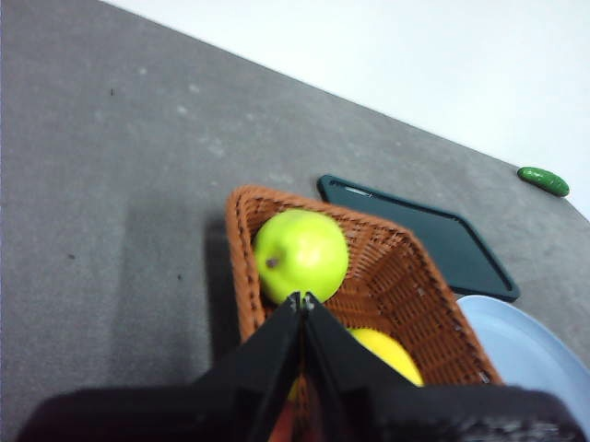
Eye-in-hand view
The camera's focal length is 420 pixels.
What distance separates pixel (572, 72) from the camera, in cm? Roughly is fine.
93cm
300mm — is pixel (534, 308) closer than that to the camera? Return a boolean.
false
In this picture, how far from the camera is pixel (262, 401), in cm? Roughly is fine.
7cm
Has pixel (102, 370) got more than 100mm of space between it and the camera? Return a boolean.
true
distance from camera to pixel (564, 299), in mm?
614mm
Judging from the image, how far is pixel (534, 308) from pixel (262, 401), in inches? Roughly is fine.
23in
